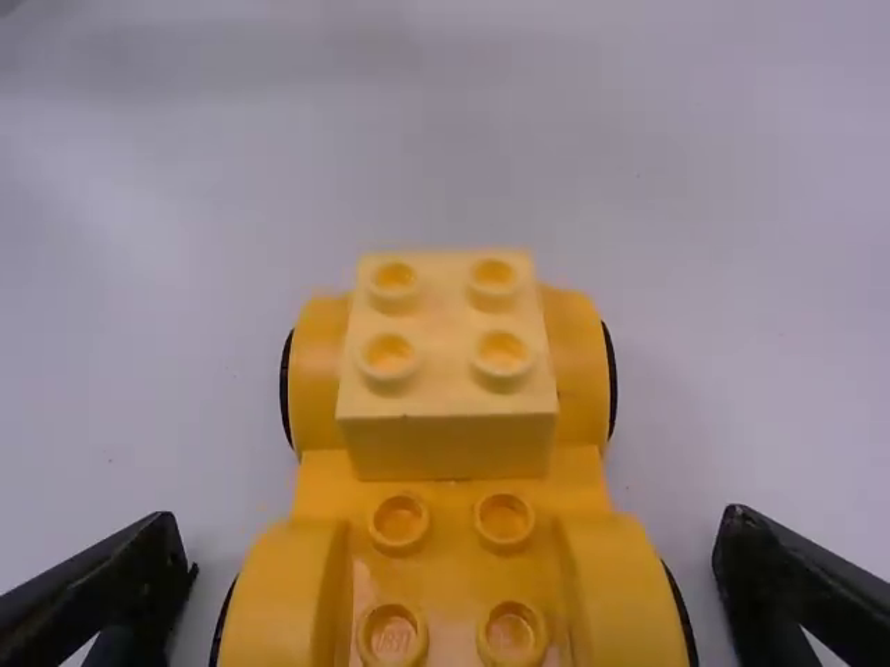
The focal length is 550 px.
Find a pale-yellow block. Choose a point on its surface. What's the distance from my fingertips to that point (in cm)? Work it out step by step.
Where the fingertips would meet: at (450, 539), depth ≈ 9.5 cm
Pale-yellow block: at (447, 396), depth ≈ 8.0 cm
Ahead = object depth - fingertip depth = 8.0 - 9.5 = -1.5 cm
Right of the fingertips ≈ -0.1 cm
Down from the fingertips ≈ -2.7 cm
Distance = √(ahead² + right² + down²) = √((-1.5)² + (-0.1)² + (-2.7)²) = 3.1 cm
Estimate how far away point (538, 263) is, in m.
0.156
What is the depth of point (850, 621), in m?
0.064
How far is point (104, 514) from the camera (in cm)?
11.1
